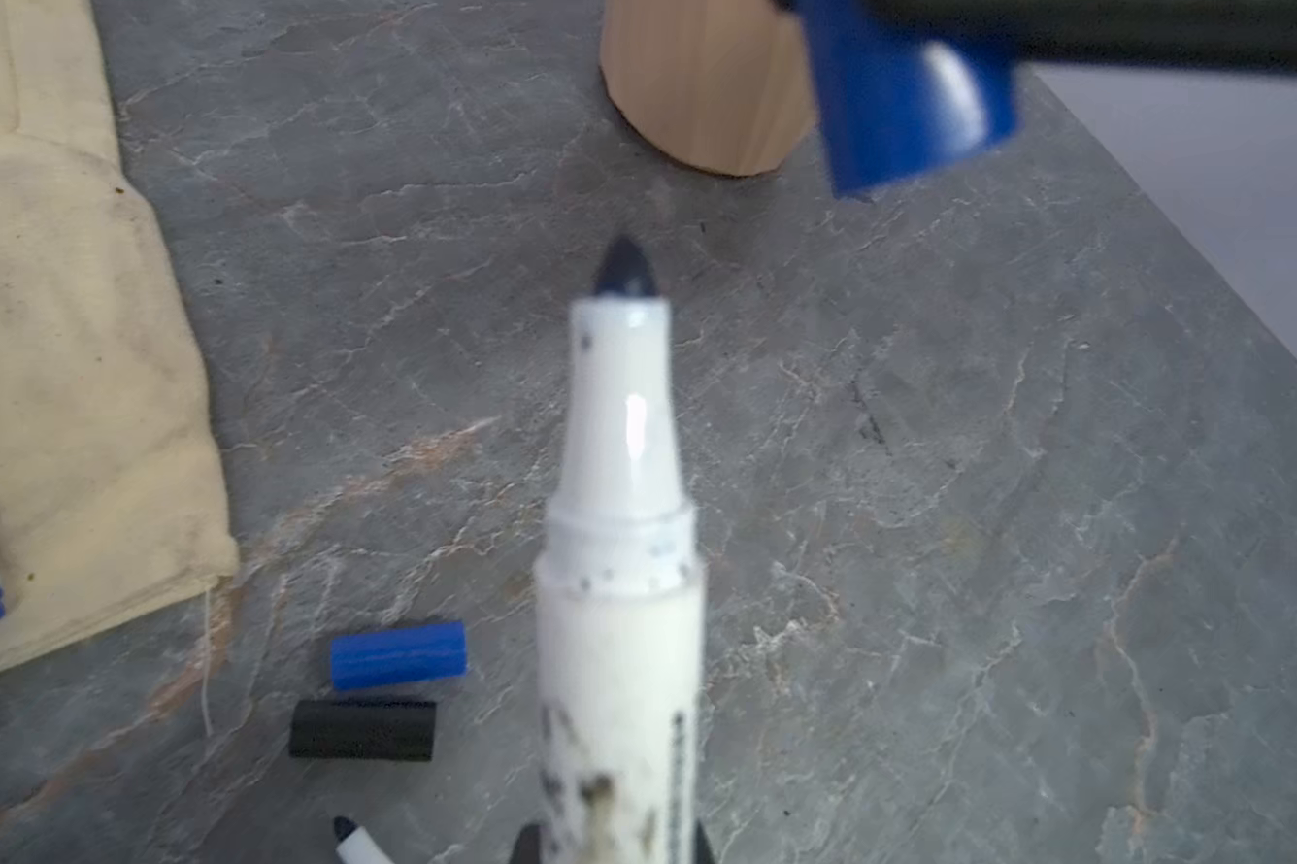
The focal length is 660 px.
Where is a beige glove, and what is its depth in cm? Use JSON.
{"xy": [3, 230], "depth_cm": 18.9}
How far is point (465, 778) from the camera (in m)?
0.173
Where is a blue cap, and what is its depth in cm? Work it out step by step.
Position in the image: (398, 655)
Edges: (330, 665), (465, 647)
Apparent size = sqrt((465 - 330)^2 + (665 - 647)^2) = 136 px
Actual size ≈ 3.4 cm
Depth = focal length * actual size / apparent size = 660 * 3.4 / 136 = 16.5 cm
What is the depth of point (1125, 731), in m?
0.245
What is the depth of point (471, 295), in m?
0.242
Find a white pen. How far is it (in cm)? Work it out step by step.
Position in the image: (617, 566)
Edges: (538, 658), (701, 658)
Apparent size = 701 - 538 = 163 px
Actual size ≈ 1.3 cm
Depth = focal length * actual size / apparent size = 660 * 1.3 / 163 = 5.3 cm
